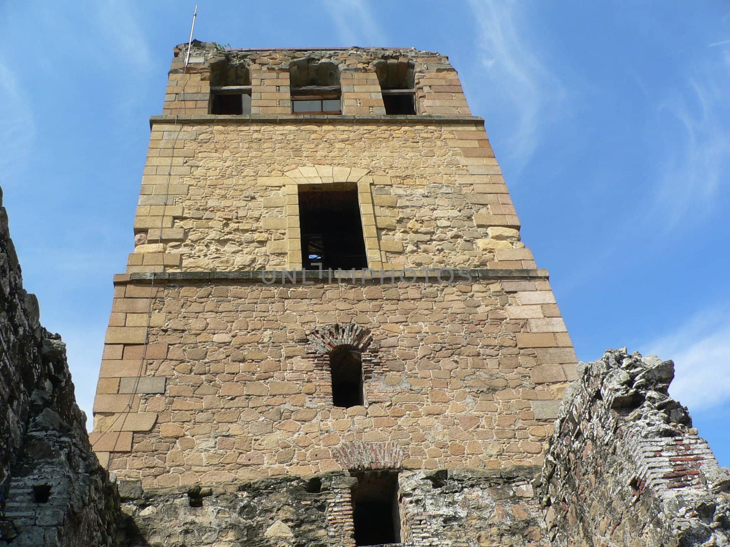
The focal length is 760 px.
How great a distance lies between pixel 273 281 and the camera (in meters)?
8.07

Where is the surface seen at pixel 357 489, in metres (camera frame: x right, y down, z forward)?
(-0.06, 1.87, 6.54)

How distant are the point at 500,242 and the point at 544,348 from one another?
1697mm

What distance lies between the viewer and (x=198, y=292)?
7902mm

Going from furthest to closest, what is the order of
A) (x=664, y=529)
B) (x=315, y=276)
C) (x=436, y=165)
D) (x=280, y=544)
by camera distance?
1. (x=436, y=165)
2. (x=315, y=276)
3. (x=280, y=544)
4. (x=664, y=529)

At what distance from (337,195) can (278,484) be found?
4.59 m

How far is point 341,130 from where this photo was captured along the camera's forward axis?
415 inches

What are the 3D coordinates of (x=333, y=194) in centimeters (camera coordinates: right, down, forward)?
(-41, -103, 984)

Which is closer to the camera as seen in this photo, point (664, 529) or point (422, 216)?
point (664, 529)

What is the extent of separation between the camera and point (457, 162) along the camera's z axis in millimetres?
9992

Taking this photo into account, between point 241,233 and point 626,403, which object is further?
point 241,233

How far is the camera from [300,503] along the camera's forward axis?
608cm

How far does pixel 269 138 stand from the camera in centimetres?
1034

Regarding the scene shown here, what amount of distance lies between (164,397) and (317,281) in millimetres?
2062

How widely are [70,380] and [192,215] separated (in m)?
4.01

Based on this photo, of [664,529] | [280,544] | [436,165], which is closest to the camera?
[664,529]

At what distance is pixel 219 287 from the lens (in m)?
7.97

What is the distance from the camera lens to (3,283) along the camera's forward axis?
4.18m

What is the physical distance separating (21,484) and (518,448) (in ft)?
13.5

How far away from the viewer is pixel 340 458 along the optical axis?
646cm

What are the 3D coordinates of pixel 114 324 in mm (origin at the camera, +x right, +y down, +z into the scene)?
(-2479, 509, 7512)

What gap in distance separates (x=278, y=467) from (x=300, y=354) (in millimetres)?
1261

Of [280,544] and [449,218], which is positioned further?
[449,218]
